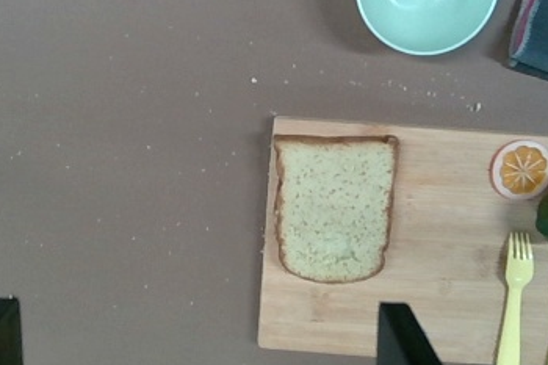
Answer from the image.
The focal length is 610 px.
**Question:** Could you tell me whether the slice at 337,179 would fit into a gap 260 mm wide? Reply YES or NO.
**Answer:** YES.

**Question:** How far from the camera would you say the wooden cutting board at 445,267 is? A rough figure will do. Reply in plain English.
**Answer:** Its depth is about 589 mm.

